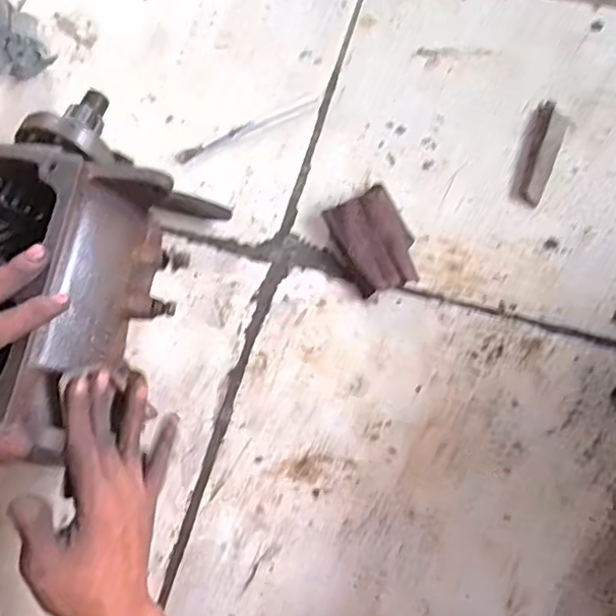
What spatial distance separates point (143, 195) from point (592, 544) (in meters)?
0.471

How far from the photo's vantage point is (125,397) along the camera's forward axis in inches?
17.27

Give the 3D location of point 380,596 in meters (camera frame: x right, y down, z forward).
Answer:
(0.061, 0.242, 0.522)

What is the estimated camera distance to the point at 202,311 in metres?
0.617

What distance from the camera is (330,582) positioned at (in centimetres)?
52.7

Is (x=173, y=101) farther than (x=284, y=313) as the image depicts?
Yes

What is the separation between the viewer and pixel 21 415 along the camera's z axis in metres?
0.389

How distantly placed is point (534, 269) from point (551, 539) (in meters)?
0.248

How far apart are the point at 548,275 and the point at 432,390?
163mm

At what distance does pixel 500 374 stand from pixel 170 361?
31.4cm

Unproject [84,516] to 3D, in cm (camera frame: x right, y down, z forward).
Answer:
(-14.0, 13.1, 39.1)

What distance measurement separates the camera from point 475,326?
594mm

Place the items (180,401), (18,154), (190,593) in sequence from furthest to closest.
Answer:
1. (180,401)
2. (190,593)
3. (18,154)

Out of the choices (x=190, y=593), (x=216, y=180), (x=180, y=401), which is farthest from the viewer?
(x=216, y=180)

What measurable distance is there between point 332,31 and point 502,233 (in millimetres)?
311

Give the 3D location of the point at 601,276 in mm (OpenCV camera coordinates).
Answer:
(284, -30, 602)

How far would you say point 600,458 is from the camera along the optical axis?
54.8 centimetres

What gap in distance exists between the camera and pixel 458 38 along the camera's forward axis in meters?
0.703

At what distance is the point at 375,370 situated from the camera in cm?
58.7

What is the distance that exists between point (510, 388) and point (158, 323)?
344mm

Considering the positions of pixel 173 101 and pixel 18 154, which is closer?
pixel 18 154

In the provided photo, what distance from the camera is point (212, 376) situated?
23.39 inches
